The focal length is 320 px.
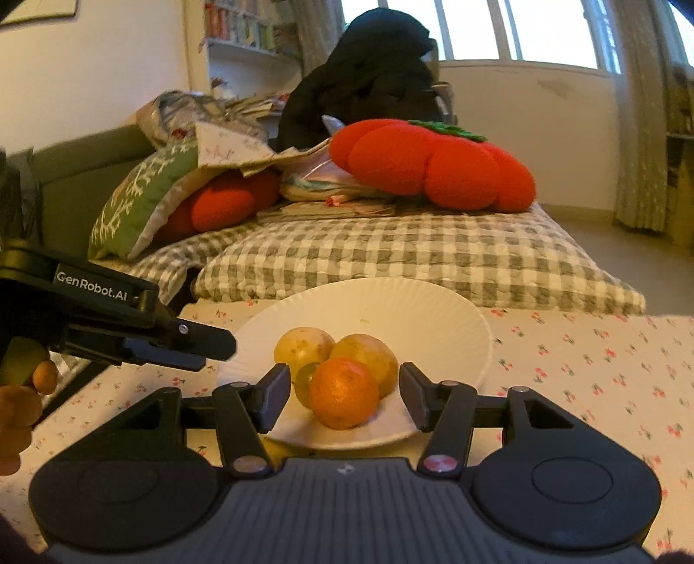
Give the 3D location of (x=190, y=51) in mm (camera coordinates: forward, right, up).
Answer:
(1157, -784, 1241)

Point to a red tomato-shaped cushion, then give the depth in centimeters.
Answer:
[433,166], 41.2 centimeters

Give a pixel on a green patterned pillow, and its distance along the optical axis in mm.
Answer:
[143, 195], 475 mm

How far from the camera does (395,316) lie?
0.990 feet

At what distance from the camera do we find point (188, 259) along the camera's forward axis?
1.555ft

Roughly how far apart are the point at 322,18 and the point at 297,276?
224.9 centimetres

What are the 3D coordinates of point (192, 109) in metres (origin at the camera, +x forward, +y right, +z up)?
(0.912, -0.534, 0.652)

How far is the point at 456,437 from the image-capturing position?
0.215ft

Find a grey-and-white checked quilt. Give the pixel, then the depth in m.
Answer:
(433, 257), 0.353 m

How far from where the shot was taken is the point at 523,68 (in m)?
1.494

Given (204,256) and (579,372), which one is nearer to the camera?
(579,372)

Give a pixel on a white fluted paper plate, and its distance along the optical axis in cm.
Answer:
(424, 312), 28.6 cm

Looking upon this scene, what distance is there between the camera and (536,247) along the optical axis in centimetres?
32.1

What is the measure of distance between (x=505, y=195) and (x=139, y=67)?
5.065ft

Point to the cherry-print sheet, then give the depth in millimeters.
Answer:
(584,368), 220 millimeters

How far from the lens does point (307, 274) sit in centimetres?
39.7

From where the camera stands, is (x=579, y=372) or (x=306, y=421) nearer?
(x=306, y=421)

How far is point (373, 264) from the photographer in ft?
1.227

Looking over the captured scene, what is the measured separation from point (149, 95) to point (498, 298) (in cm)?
156.3

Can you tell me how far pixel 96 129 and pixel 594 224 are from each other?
2803 millimetres

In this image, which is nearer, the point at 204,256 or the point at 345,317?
the point at 345,317

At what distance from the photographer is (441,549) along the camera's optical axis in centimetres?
3.5

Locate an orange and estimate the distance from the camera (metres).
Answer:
[345,391], 0.171 metres
